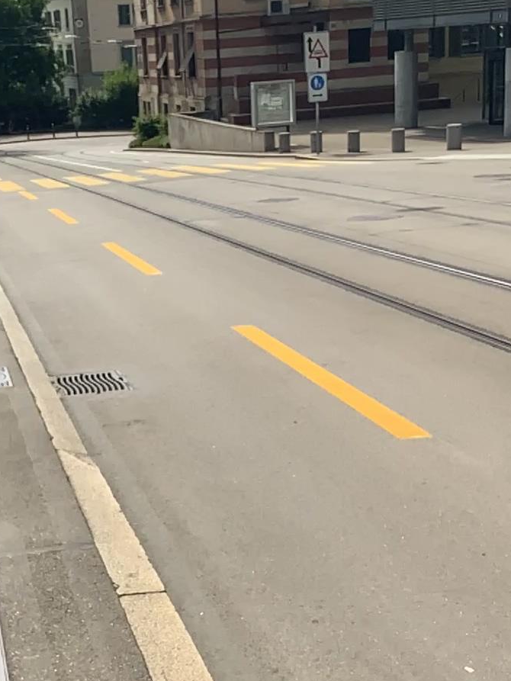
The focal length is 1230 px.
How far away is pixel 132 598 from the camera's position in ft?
11.6

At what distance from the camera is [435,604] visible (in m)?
3.69

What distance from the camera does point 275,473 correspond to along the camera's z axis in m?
4.92

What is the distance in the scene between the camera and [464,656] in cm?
333
